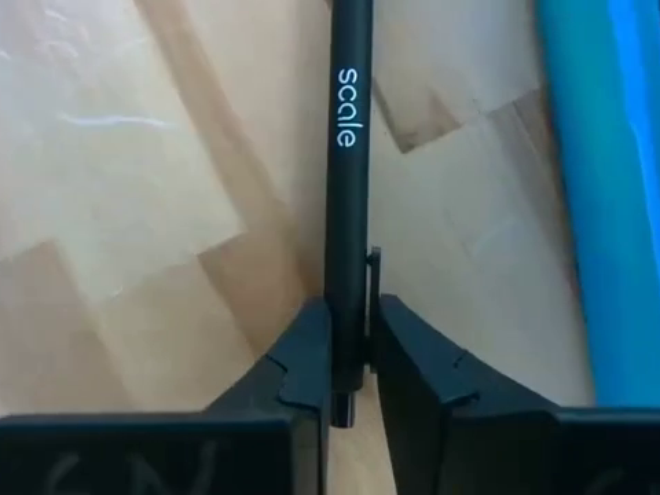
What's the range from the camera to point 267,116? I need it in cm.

11.1

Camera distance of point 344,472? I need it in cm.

11.0

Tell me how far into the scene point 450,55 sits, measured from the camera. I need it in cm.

11.5

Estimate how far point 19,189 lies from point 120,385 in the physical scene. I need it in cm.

5.3

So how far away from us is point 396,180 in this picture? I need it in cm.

11.3

